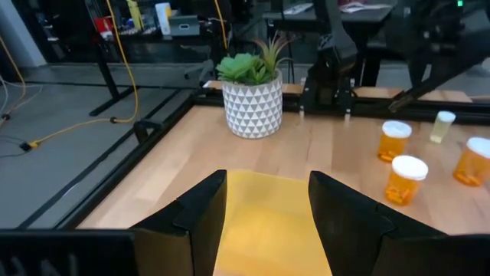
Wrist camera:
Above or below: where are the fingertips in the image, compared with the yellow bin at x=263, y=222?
above
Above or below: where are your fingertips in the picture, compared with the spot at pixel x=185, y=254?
above
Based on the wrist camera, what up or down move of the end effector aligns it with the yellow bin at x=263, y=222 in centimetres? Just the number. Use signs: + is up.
-18.7
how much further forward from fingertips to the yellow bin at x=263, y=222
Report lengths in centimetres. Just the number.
21.1
